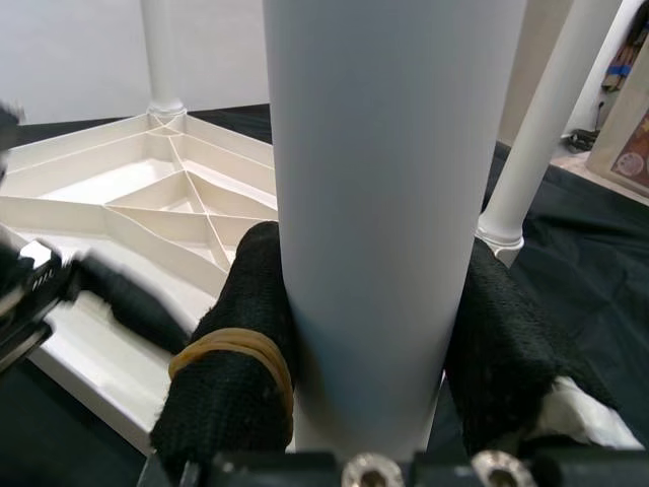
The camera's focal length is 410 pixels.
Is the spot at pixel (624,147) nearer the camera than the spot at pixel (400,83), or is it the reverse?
spot at pixel (400,83)

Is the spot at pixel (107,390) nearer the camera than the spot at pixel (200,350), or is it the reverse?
spot at pixel (200,350)

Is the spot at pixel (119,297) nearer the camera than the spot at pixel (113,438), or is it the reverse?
spot at pixel (119,297)

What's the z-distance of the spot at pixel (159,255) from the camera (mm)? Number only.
336

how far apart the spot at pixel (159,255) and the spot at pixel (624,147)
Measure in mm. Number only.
667

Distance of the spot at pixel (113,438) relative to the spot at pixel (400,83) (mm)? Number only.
245

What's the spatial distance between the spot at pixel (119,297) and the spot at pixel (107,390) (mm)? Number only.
86

